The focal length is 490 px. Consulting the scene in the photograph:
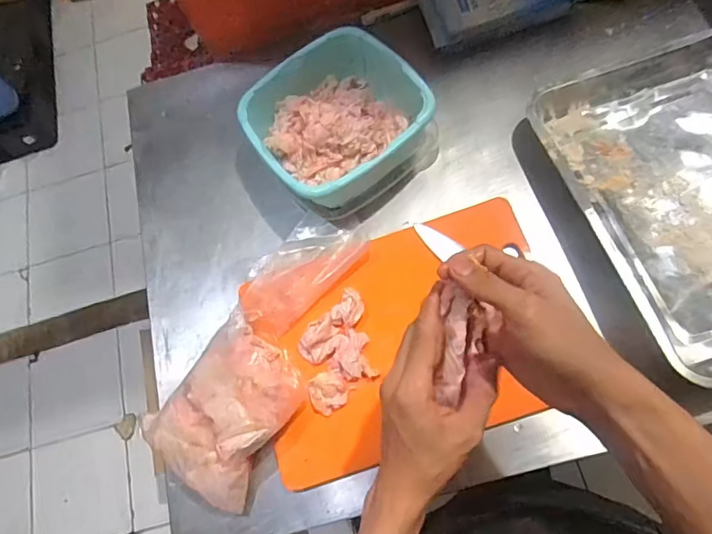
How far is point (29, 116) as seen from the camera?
183.2 centimetres

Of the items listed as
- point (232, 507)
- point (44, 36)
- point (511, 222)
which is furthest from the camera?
point (44, 36)

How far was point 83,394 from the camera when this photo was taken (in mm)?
1650

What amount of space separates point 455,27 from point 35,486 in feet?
5.48

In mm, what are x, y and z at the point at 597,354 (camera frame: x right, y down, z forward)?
(156, 57, 317)

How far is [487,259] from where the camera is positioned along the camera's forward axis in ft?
1.25

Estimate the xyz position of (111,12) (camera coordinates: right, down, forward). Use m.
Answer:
(-1.040, -1.083, 2.092)

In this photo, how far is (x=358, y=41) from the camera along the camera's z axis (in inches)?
24.98

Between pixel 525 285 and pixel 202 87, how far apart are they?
60.8cm

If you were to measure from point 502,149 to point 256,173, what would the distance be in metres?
0.33

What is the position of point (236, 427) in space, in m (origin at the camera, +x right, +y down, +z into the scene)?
(-0.124, 0.166, 0.509)

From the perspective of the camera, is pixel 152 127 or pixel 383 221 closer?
pixel 383 221

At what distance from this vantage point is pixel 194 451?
0.52m

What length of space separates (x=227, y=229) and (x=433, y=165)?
0.952 feet

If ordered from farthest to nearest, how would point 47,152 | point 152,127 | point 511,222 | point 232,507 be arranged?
point 47,152, point 152,127, point 511,222, point 232,507

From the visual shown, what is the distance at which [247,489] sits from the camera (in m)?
0.54

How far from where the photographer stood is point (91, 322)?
1686 mm

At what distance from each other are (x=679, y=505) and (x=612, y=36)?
1.995 feet

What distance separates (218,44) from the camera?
0.71 meters

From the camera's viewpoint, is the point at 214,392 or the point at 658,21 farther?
the point at 658,21

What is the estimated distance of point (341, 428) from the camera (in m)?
0.54

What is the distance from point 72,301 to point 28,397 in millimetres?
330

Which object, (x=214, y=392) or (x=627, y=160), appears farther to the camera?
(x=627, y=160)
